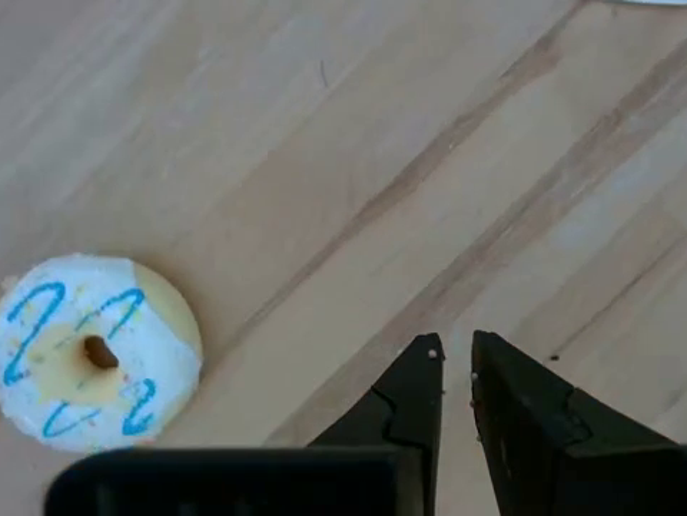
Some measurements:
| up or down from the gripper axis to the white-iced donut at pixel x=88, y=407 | down |
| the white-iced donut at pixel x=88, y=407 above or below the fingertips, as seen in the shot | below |
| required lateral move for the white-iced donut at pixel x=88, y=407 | left |
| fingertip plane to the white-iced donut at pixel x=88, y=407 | 62 mm |
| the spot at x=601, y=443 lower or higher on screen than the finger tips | lower |
